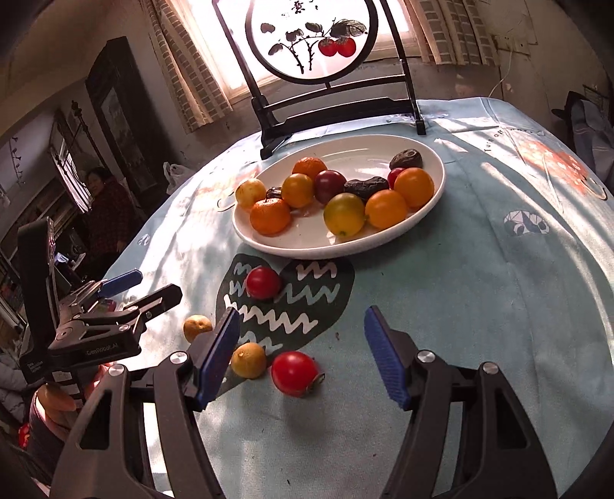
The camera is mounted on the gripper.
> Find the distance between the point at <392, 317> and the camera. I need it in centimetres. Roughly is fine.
It's about 16 cm away.
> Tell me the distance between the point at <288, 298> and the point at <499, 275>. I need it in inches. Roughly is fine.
About 7 in, straight-line.
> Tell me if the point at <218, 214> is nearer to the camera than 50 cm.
yes
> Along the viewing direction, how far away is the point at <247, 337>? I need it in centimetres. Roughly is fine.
Depth: 19 cm.
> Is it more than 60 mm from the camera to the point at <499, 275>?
yes
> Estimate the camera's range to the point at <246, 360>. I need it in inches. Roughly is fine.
6 in, roughly.
